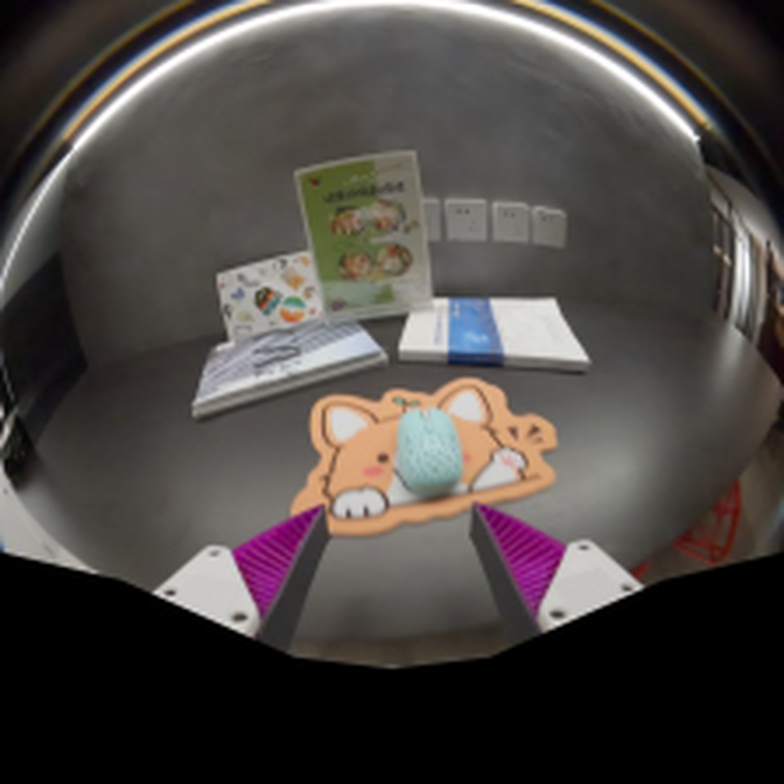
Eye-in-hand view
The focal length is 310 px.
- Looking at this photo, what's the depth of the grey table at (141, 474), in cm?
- Around 28.8 cm
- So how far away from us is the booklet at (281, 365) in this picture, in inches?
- Around 18.0 in
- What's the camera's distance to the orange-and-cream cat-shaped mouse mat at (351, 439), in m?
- Around 0.328 m
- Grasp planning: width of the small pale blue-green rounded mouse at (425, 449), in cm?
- Around 5.6 cm
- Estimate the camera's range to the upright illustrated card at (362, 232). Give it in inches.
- Around 19.4 in
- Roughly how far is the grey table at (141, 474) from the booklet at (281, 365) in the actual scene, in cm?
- Around 27.7 cm
